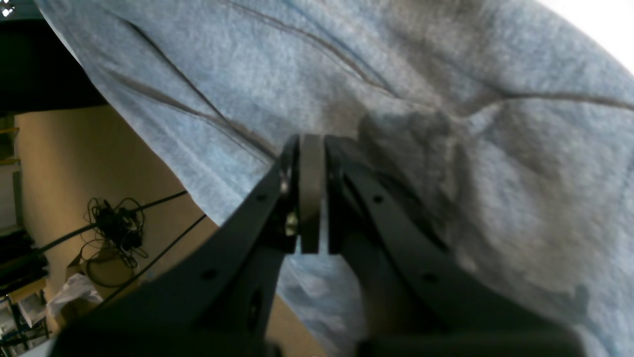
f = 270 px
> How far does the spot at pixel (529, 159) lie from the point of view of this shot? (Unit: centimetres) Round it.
12 cm
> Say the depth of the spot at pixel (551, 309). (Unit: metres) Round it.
0.13 m
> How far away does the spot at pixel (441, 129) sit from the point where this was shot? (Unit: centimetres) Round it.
13 cm
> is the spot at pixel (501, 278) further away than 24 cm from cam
No
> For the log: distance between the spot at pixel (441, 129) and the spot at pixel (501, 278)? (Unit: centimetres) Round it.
8 cm
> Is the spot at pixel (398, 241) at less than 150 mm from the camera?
Yes
